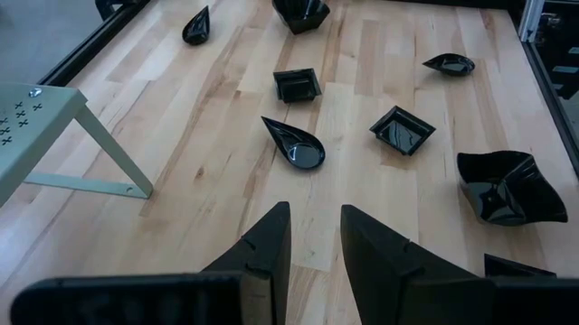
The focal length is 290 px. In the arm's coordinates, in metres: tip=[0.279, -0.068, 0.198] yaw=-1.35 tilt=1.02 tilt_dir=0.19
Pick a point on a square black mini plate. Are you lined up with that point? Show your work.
Square black mini plate: at (401, 129)
Going straight down, the gripper lands at: (293, 322)
Gap right in the picture ≈ 0.140 m
Gap up in the picture ≈ 0.221 m
Picture right, in the arm's axes = (cos(yaw), sin(yaw)) = (cos(-1.35), sin(-1.35)) = (0.219, -0.976)
Picture up, in the arm's axes = (-sin(yaw), cos(yaw)) = (0.976, 0.219)
Move = gap right × picture right + gap up × picture up = 0.140 × (0.219, -0.976) + 0.221 × (0.976, 0.219) = (0.246, -0.088) m
Target = tip + move = (0.279, -0.068) + (0.246, -0.088) = (0.525, -0.156) m
Length of the move = √(0.246² + (-0.088)²) = 0.261 m
Lined up (within 0.02 m)? 0.261 ≥ 0.02, so no
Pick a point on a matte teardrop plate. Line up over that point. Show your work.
Matte teardrop plate: at (300, 145)
Going straight down, the gripper lands at: (293, 322)
Gap right in the picture ≈ 0.010 m
Gap up in the picture ≈ 0.194 m
Picture right, in the arm's axes = (cos(yaw), sin(yaw)) = (cos(-1.35), sin(-1.35)) = (0.219, -0.976)
Picture up, in the arm's axes = (-sin(yaw), cos(yaw)) = (0.976, 0.219)
Move = gap right × picture right + gap up × picture up = 0.010 × (0.219, -0.976) + 0.194 × (0.976, 0.219) = (0.192, 0.033) m
Target = tip + move = (0.279, -0.068) + (0.192, 0.033) = (0.471, -0.035) m
Length of the move = √(0.192² + 0.033²) = 0.195 m
Already lined up (within 0.02 m)? 0.195 ≥ 0.02, so no
